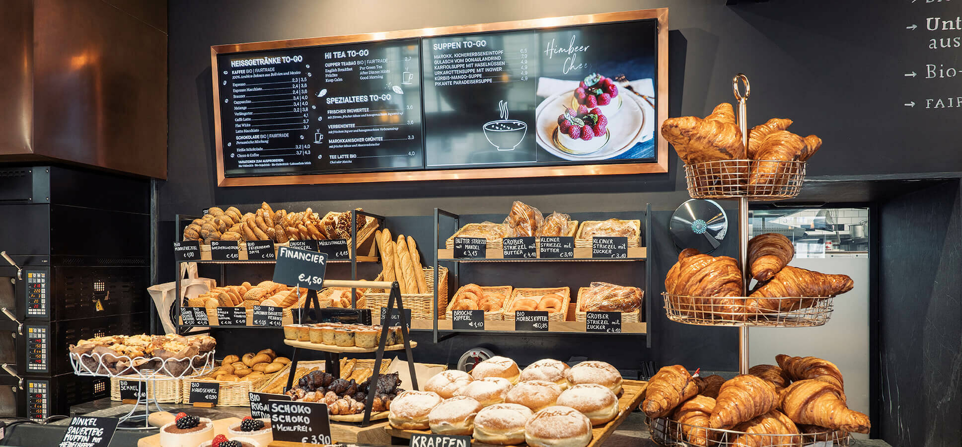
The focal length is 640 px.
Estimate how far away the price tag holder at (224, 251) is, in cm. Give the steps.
Endpoints: (210, 250), (239, 250)
Real size ~ 14.8 cm
Size in the image = 239 - 210 = 29 px
Distance = focal length * real size / size in the image = 640 * 14.8 / 29 = 326.6 cm
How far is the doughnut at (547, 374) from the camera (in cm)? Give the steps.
Endpoints: (520, 375), (568, 384)
Real size ~ 14.9 cm
Size in the image = sqrt((568 - 520)**2 + (384 - 375)**2) = 49 px
Distance = focal length * real size / size in the image = 640 * 14.9 / 49 = 194.6 cm
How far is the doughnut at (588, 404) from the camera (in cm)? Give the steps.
Endpoints: (564, 390), (614, 417)
Real size ~ 14.3 cm
Size in the image = sqrt((614 - 564)**2 + (417 - 390)**2) = 57 px
Distance = focal length * real size / size in the image = 640 * 14.3 / 57 = 160.6 cm
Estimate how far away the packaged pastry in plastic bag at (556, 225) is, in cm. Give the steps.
Endpoints: (541, 225), (577, 225)
Real size ~ 17.2 cm
Size in the image = 577 - 541 = 36 px
Distance = focal length * real size / size in the image = 640 * 17.2 / 36 = 305.8 cm
